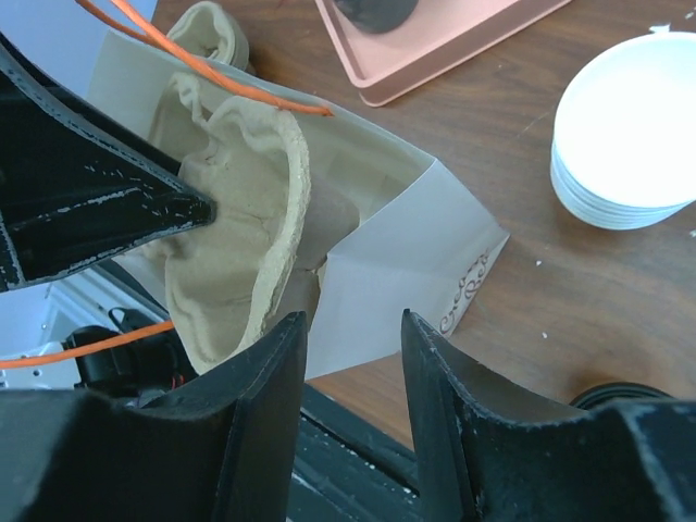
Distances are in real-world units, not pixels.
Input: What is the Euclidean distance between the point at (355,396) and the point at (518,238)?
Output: 23.3 centimetres
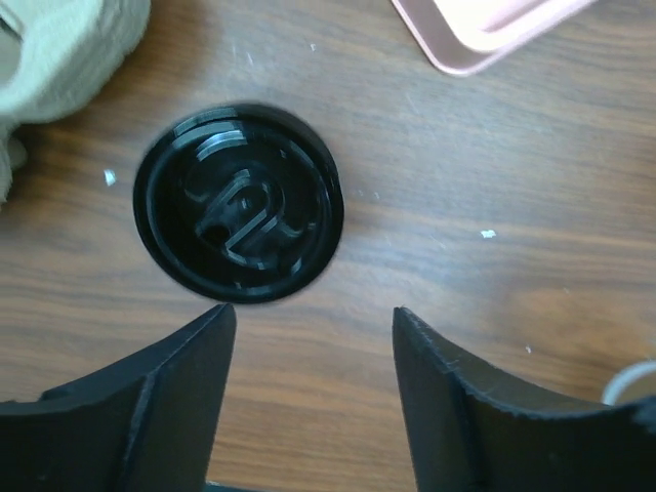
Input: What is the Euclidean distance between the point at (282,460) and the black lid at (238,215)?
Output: 20.3 centimetres
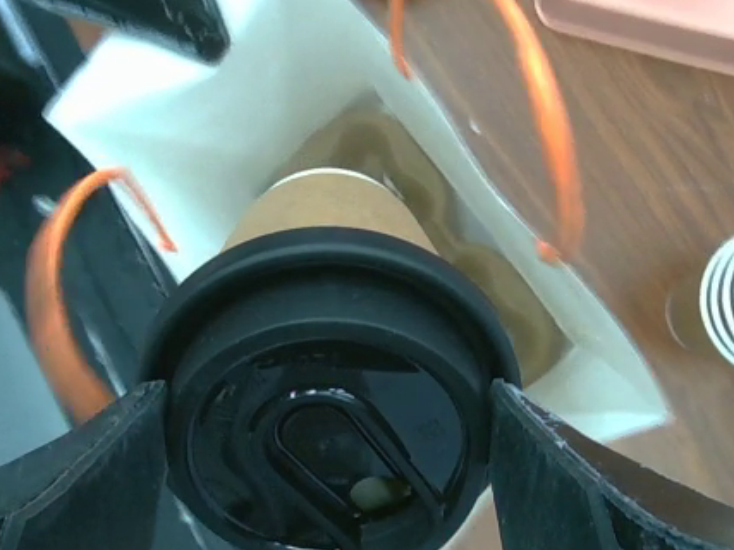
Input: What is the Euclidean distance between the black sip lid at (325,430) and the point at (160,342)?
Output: 4.0 centimetres
